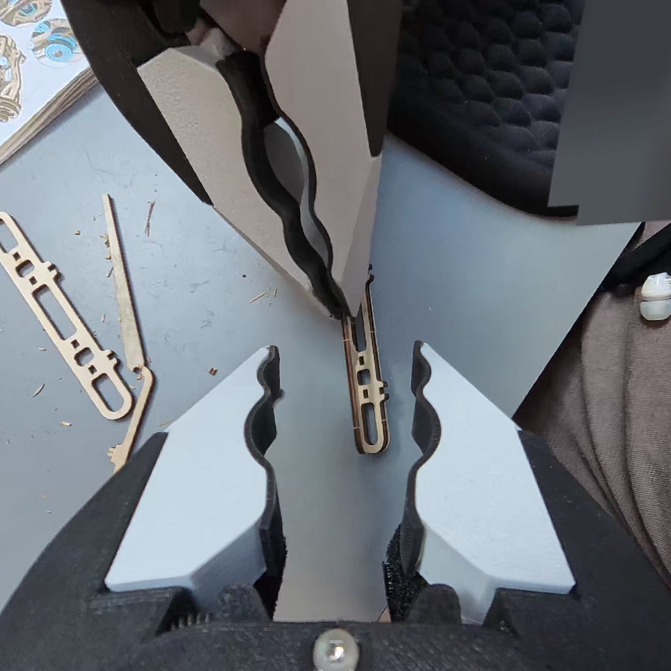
Out of point (174, 424) and the slotted bar at (369, 396), closest to the camera is point (174, 424).
Measured from the camera, the plain strip at (125, 290) is 20.8 cm away.
The image puts point (142, 290) at a depth of 21.0 cm.
Point (243, 346) and the slotted bar at (369, 396) sit about 7.0 cm from each other.
Point (194, 98) appears at a camera distance of 12.6 cm.
Point (174, 424) and the plain strip at (125, 290) sit about 13.9 cm from each other.
As the crow flies, point (194, 98) to point (86, 263) is 13.0 cm.
In camera coordinates, point (55, 368) has a depth of 20.2 cm.
